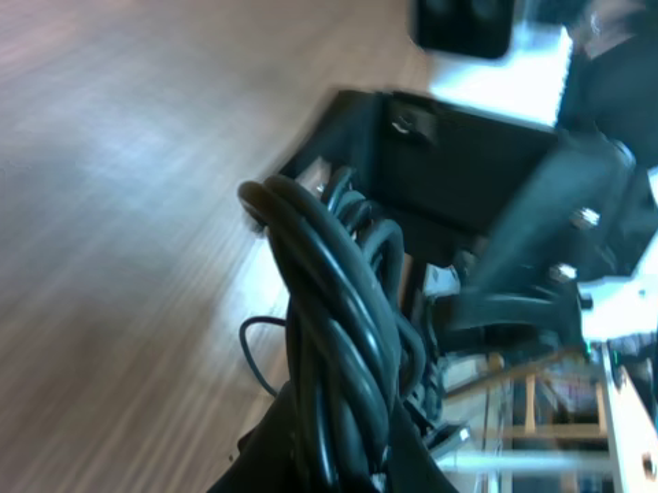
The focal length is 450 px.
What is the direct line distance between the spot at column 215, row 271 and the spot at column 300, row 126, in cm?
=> My estimate is 17.5 centimetres.
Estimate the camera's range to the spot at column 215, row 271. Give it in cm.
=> Roughly 29.1 centimetres from the viewpoint.
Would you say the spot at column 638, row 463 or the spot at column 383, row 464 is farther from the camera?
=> The spot at column 638, row 463, I'd say.
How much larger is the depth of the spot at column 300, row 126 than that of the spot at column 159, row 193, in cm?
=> Roughly 13.1 centimetres.
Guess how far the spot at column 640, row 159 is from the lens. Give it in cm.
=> Approximately 20.0 centimetres.
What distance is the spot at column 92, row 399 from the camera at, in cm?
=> 21.5 centimetres.
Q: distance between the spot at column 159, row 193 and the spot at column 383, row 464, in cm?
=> Approximately 24.6 centimetres.
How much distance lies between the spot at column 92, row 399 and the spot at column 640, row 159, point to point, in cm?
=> About 28.2 centimetres.
